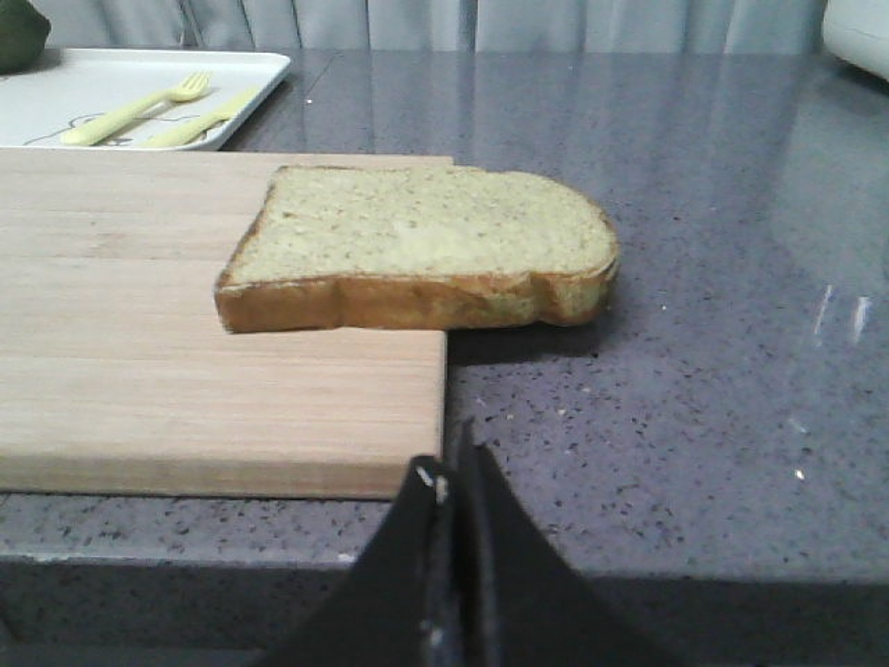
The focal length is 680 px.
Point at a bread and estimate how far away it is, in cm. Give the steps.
Pixel: (424, 243)
Edges: (238, 249), (618, 244)
Apparent size = sqrt((618 - 238)^2 + (249 - 244)^2) = 380 px
Real size ≈ 14.0 cm
Depth = focal length * real size / apparent size = 680 * 14.0 / 380 = 25.1 cm
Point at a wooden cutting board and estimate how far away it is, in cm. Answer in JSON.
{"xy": [168, 349], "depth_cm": 22.4}
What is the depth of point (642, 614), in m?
0.176
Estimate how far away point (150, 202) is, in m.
0.326
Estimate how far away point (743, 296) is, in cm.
28.8
